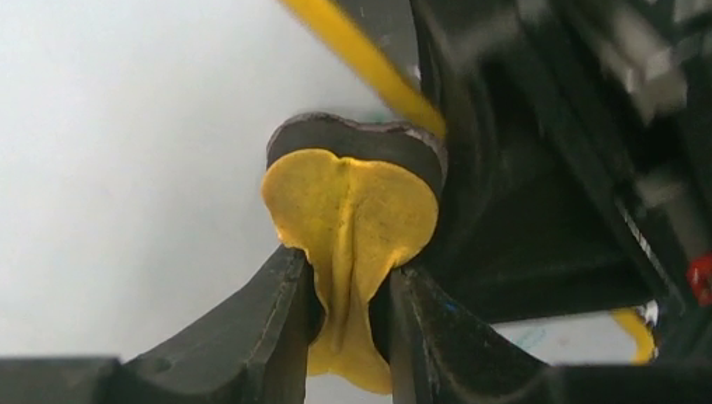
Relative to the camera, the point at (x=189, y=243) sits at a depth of 14.4 cm.
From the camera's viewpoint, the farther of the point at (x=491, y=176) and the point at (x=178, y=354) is the point at (x=491, y=176).
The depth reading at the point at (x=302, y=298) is 12.2 cm.
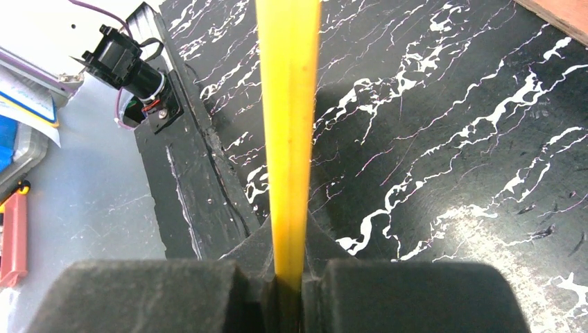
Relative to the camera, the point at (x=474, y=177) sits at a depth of 28.4 cm.
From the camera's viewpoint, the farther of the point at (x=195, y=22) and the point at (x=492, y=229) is the point at (x=195, y=22).
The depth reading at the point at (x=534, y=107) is 28.1 cm.
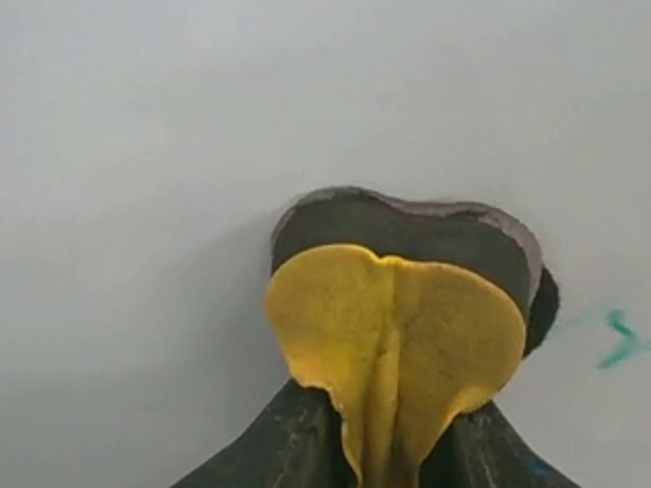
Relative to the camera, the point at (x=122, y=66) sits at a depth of 11.2 cm.
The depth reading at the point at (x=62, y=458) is 16.3 cm.
